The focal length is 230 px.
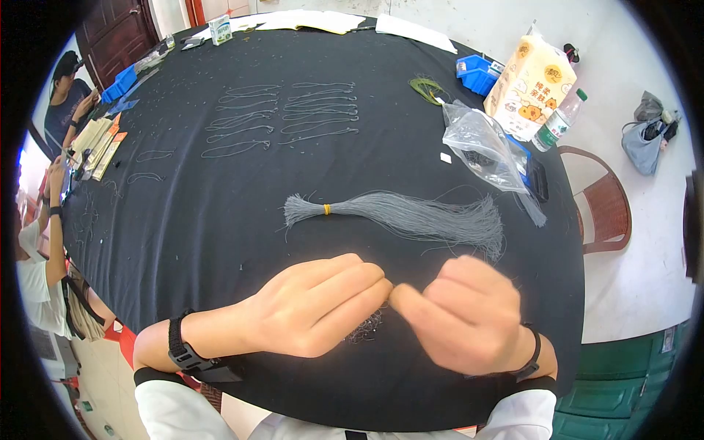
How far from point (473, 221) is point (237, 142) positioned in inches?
15.44

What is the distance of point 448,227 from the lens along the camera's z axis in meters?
0.31

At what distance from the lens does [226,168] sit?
0.956ft

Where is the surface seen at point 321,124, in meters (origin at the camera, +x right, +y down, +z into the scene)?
(-0.062, -0.170, 0.344)

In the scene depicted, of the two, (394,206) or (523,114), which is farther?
(523,114)

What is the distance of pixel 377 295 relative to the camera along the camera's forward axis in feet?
0.42

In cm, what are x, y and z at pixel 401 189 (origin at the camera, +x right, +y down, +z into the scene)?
(6.2, -5.4, 32.0)

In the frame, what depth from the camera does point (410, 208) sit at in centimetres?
30.7

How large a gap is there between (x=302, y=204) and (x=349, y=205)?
0.06m

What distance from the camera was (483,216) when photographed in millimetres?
320

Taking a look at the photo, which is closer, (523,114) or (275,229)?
(275,229)

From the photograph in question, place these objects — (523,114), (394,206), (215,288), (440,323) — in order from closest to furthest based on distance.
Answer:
(440,323)
(215,288)
(394,206)
(523,114)

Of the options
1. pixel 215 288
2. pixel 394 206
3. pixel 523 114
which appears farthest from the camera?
pixel 523 114

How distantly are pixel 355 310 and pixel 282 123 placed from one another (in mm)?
334

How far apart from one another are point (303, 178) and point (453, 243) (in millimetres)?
232

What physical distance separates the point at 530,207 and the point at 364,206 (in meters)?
0.33

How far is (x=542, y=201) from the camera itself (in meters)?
0.34

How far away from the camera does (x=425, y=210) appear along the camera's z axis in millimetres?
308

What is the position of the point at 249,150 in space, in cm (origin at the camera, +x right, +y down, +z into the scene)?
(-17.1, -12.0, 30.8)

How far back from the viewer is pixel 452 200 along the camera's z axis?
32.6 centimetres

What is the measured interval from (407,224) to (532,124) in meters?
0.42

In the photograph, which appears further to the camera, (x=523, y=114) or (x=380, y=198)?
(x=523, y=114)

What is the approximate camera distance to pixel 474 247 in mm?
301
